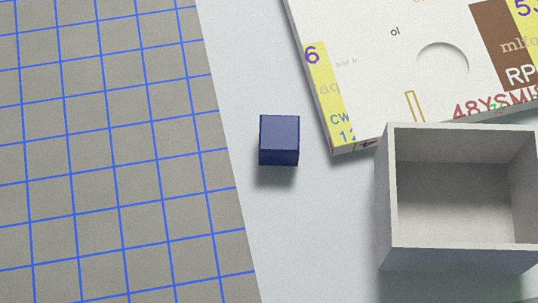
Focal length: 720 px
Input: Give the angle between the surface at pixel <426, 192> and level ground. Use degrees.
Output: approximately 0°
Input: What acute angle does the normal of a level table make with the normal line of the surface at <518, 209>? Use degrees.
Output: approximately 90°
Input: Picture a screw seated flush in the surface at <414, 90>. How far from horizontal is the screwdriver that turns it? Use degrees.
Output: approximately 90°
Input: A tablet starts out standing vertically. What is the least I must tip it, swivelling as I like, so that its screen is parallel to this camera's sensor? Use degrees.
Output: approximately 67°
